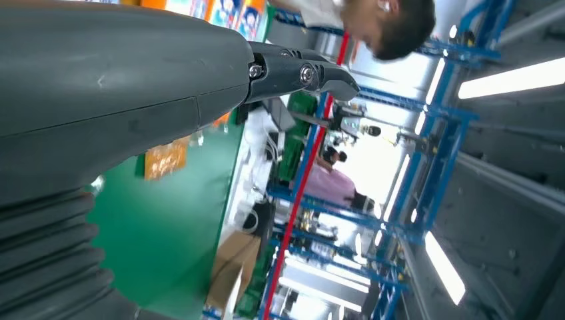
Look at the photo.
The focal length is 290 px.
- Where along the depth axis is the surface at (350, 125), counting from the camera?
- 409.2cm from the camera.
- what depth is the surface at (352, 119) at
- 409.2cm.
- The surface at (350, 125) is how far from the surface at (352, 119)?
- Best guess: 8.1cm.
